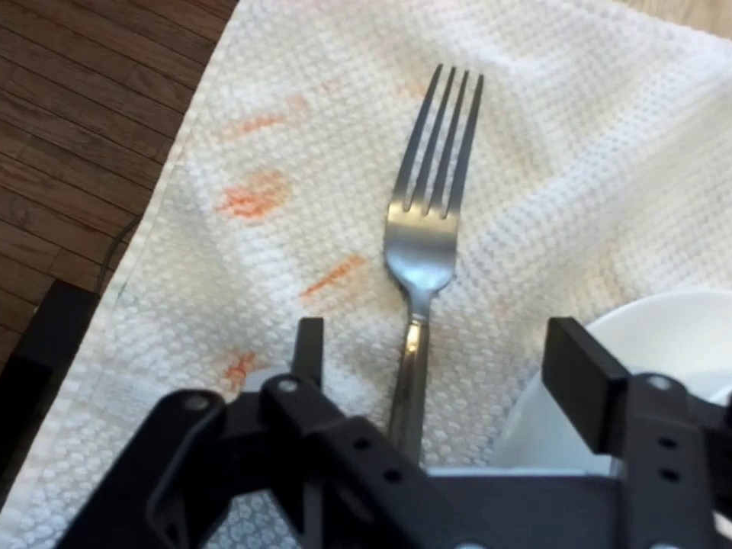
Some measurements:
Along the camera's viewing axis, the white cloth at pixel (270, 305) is nineteen centimetres out.
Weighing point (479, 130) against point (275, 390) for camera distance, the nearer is point (275, 390).
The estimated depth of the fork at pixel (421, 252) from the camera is twenty centimetres.
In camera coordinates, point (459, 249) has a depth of twenty centimetres.
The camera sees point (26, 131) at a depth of one hundred eight centimetres.
